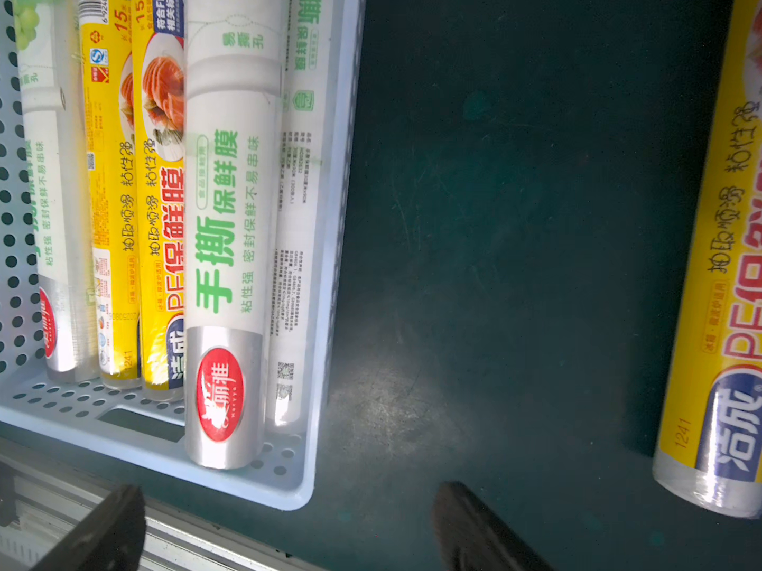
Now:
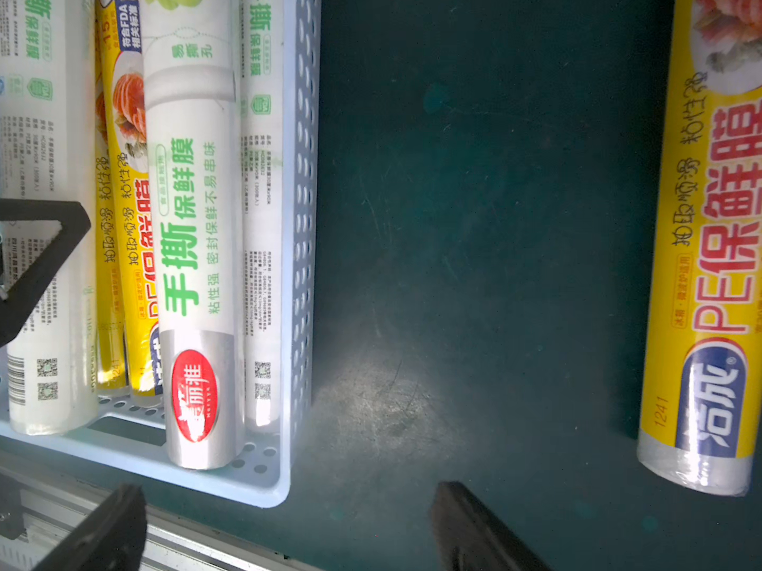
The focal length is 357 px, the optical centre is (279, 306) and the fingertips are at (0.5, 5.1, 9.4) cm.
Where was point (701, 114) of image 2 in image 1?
[750, 143]
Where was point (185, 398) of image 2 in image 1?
[211, 396]
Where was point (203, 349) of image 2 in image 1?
[231, 348]
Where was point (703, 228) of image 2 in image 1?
[742, 256]
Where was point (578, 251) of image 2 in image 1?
[608, 269]
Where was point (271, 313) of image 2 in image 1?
[299, 314]
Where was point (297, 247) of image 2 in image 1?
[333, 249]
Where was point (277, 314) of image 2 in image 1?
[304, 315]
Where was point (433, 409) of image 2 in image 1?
[449, 417]
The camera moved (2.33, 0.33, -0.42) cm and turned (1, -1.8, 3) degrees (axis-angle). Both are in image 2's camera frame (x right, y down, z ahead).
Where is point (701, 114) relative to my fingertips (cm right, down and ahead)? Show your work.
In image 1: (750, 143)
Lens distortion: small
Corrected for the turn = (750, 143) rotated by (-1, 1.8, -3) degrees = (768, 118)
Disparity in x = 768 − 701 = 67 px
Pixels from centre = 768 − 279 = 489 px
Depth = (focal length × move right − pixels from centre × move ahead) ÷ disparity = (357 × 2.33 − 489 × (-0.42)) ÷ 67 = (831.81 − (-205.38)) ÷ 67 = 1037.19 ÷ 67 = 15.5 cm
Right of the camera ≈ 18.4 cm
Down from the camera ≈ -7.8 cm
Offset = (right, down, depth) − fingertips = (18.4, -7.8, 15.5) − (0.5, 5.1, 9.4) = (17.9, -12.9, 6.1) cm
If I closed now, would that point be between the fingertips? no
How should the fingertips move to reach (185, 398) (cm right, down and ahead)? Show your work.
In image 1: (211, 396)
Lens distortion: small
Corrected for the turn = (211, 396) rotated by (-1, 1.8, -3) degrees = (227, 405)
Disparity in x = 227 − 185 = 42 px
Pixels from centre = 227 − 279 = -52 px
Depth = (focal length × move right − pixels from centre × move ahead) ÷ disparity = (357 × 2.33 − (-52) × (-0.42)) ÷ 42 = (831.81 − 21.84) ÷ 42 = 809.97 ÷ 42 = 19.3 cm
Right of the camera ≈ -5.1 cm
Down from the camera ≈ 4.6 cm
Offset = (right, down, depth) − fingertips = (-5.1, 4.6, 19.3) − (0.5, 5.1, 9.4) = (-5.6, -0.5, 9.9) cm
If I closed now, would that point be between the fingertips? no
